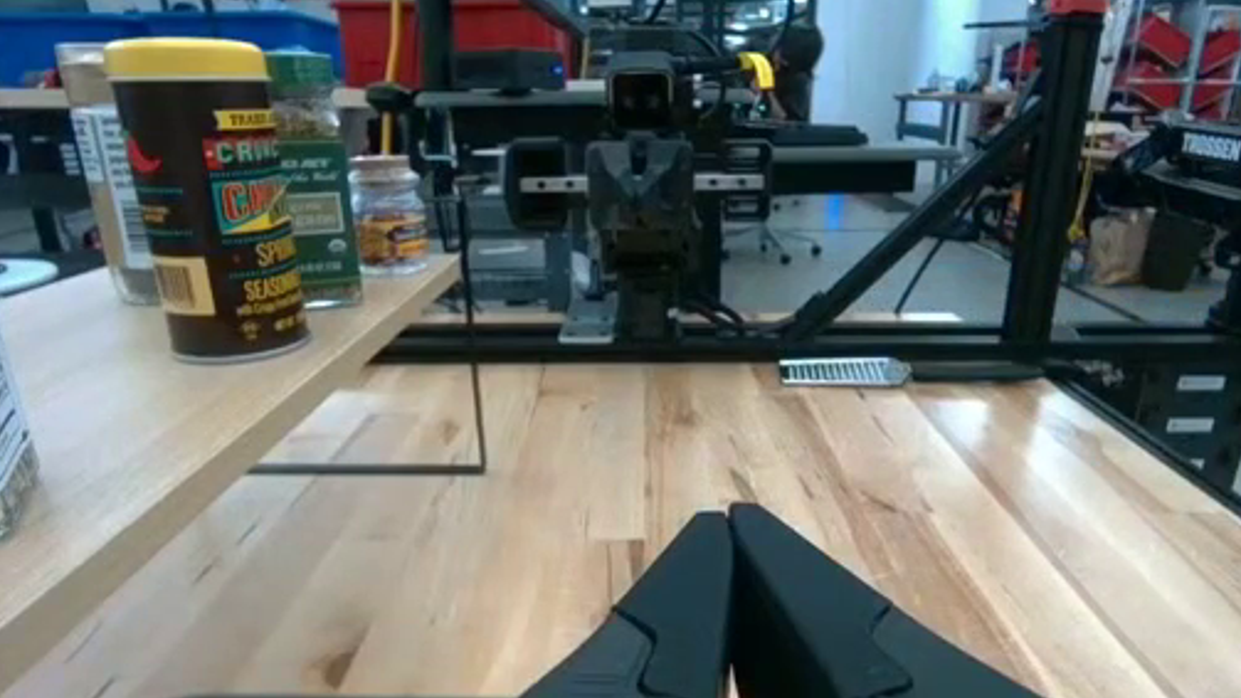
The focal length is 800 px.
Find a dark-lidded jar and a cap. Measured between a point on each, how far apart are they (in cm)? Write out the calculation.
Dark-lidded jar: pixel (314, 159), depth ≈ 35.4 cm
Cap: pixel (139, 60), depth ≈ 26.2 cm
Difference in the image plane ≈ 1.9 cm
Depth difference = 35.4 − 26.2 = 9.2 cm
Distance = √(difference in the image plane² + depth difference²) = √(1.9² + 9.2²) = 9.4 cm
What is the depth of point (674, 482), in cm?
51.5
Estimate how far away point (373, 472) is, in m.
0.513
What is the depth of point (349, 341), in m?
0.333
